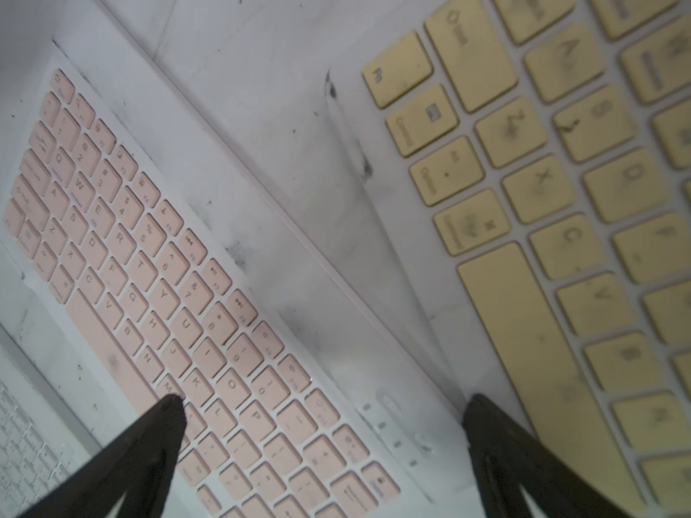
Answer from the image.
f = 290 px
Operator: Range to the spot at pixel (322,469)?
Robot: 12.8 centimetres
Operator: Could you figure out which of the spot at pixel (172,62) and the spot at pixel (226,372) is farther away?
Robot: The spot at pixel (226,372)
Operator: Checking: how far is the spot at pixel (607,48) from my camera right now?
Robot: 8.0 centimetres
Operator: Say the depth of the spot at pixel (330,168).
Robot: 10.5 centimetres
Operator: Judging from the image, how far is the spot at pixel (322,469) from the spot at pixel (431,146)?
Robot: 12.9 centimetres
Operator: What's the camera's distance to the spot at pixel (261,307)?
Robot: 12.3 centimetres
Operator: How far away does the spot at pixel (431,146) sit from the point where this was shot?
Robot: 9.5 centimetres
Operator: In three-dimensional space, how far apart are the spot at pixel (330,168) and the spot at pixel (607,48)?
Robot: 8.1 centimetres
